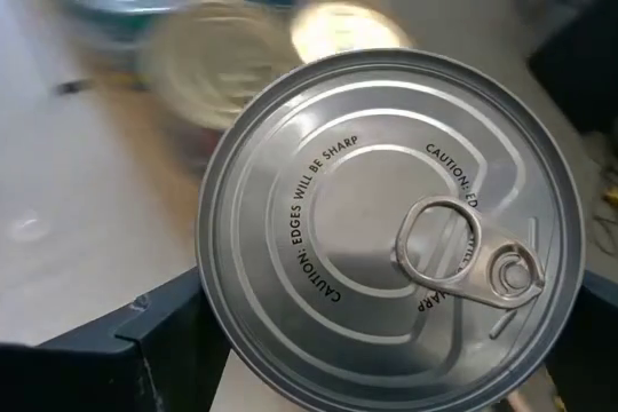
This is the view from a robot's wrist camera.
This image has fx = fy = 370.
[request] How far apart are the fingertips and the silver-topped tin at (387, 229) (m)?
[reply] About 0.037 meters.
